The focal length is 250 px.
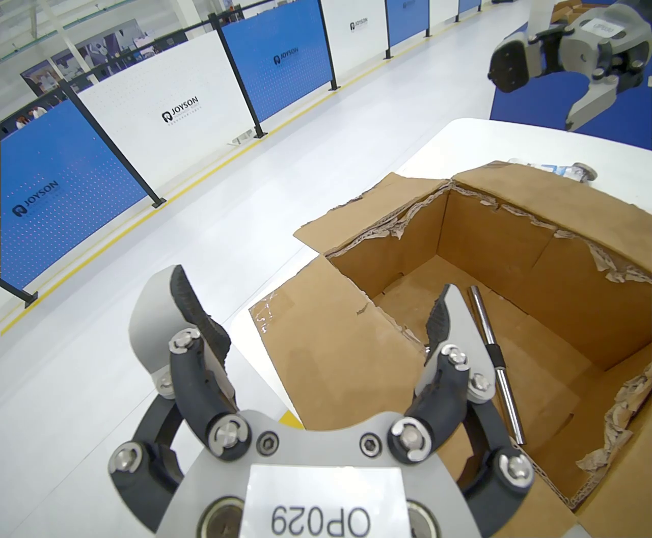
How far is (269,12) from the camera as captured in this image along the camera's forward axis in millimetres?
2294

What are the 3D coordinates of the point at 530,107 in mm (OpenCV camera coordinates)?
(805, -612, 837)

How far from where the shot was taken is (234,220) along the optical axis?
186.5cm

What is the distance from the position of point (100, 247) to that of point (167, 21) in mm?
4971

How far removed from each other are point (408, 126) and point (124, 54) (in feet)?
7.926

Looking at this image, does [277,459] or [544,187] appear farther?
[544,187]

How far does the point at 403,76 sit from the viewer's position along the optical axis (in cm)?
291.3

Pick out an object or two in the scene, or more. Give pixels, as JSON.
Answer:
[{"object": "metal cap", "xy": [585, 171]}, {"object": "rod", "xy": [492, 352]}]

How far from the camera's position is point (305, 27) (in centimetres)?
258.6

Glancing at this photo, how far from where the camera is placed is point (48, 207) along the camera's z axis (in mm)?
1808

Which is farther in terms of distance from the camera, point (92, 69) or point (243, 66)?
point (243, 66)

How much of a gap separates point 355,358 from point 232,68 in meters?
3.073

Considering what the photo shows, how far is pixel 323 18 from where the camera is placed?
2.660m

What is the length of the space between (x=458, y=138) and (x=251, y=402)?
126.1 cm

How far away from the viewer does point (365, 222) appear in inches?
13.26

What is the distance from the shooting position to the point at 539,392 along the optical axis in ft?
0.955

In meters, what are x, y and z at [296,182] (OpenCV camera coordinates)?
(-0.137, -0.730, 1.980)

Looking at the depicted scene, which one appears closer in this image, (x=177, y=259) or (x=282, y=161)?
(x=177, y=259)
